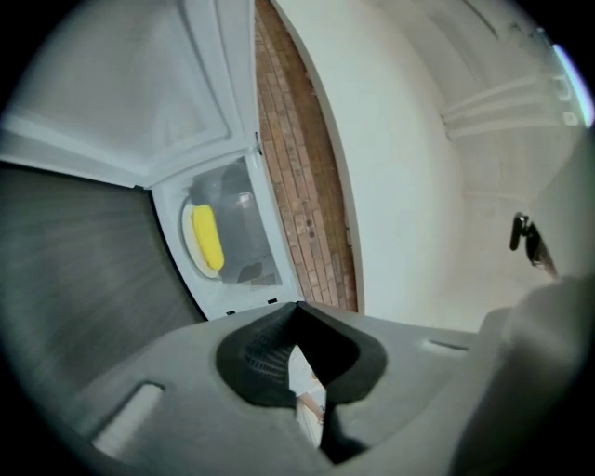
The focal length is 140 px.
> Estimate the distance from the camera to the pale plate at 189,244.
Options: 225.7 cm | 25.4 cm | 52.6 cm | 109.0 cm
25.4 cm
> Along the viewing direction, how far away is the corn at 206,236?
Options: 27.9 cm | 15.2 cm
27.9 cm
> From the camera's point of view, is the surface at 409,126 or the surface at 175,187 farther away?
Options: the surface at 409,126 | the surface at 175,187
the surface at 409,126
> i need the depth for the surface at 322,257
Options: 52.8 cm | 85.6 cm
85.6 cm
> Can you tell how far the surface at 274,284 is from the camera?
Options: 30.6 cm | 19.3 cm | 48.3 cm
30.6 cm
